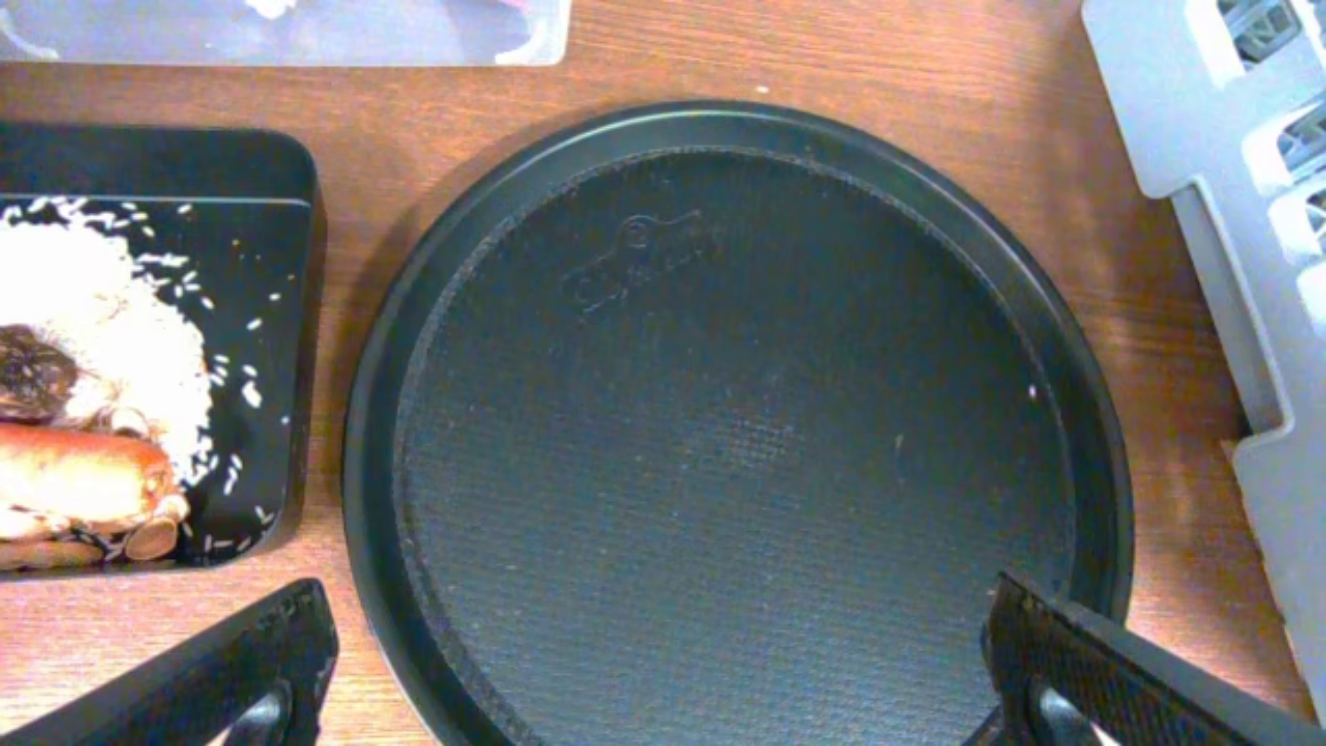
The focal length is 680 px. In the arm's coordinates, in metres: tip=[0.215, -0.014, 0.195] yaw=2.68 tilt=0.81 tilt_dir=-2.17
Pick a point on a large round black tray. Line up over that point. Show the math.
Large round black tray: pixel (738, 415)
Spot straight below the gripper: (592, 613)
Offset right in the picture ≈ 0.065 m
Offset up in the picture ≈ 0.091 m
Picture right, in the arm's axes = (cos(yaw), sin(yaw)) = (cos(2.68), sin(2.68)) = (-0.895, 0.445)
Picture up, in the arm's axes = (-sin(yaw), cos(yaw)) = (-0.445, -0.895)
Move = offset right * picture right + offset up * picture up = 0.065 * (-0.895, 0.445) + 0.091 * (-0.445, -0.895) = (-0.099, -0.053) m
Goal = tip + move = (0.215, -0.014) + (-0.099, -0.053) = (0.116, -0.067) m
Distance to move = sqrt((-0.099)^2 + (-0.053)^2) = 0.112 m
Lined up to begin with (within 0.02 m)? 0.112 >= 0.02, so no
